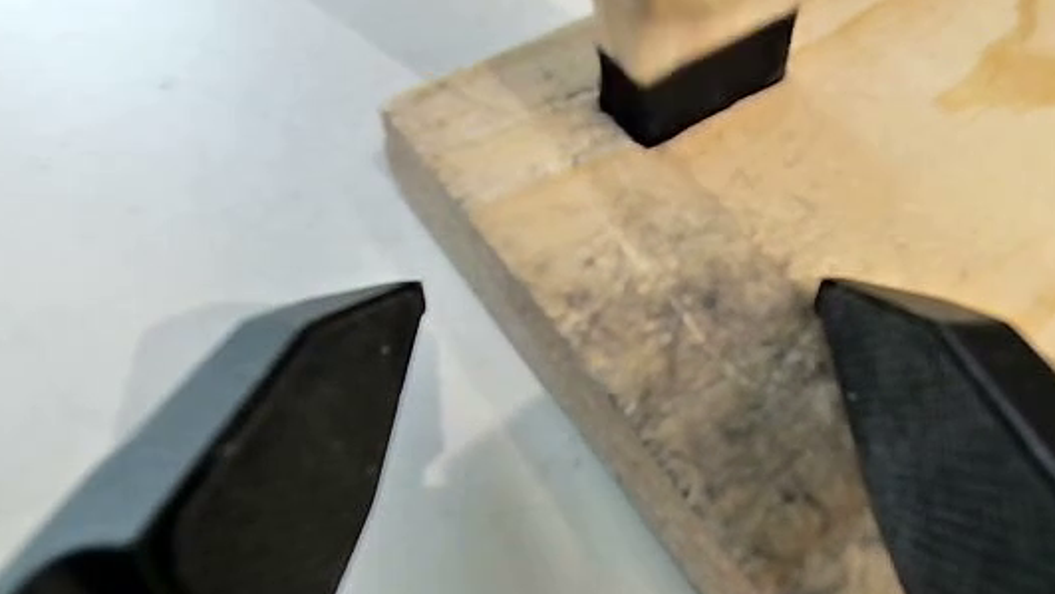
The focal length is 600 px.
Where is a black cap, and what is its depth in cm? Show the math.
Pixel: (696, 72)
Opposite edges: (598, 102), (785, 66)
Size in pixels = √((785 − 598)² + (102 − 66)²) = 190 px
Physical size ≈ 3.8 cm
Depth = focal length × physical size ÷ size in pixels = 600 × 3.8 ÷ 190 = 12.0 cm
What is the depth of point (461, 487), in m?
0.103
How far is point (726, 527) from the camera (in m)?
0.083
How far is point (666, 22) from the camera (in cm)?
9.8
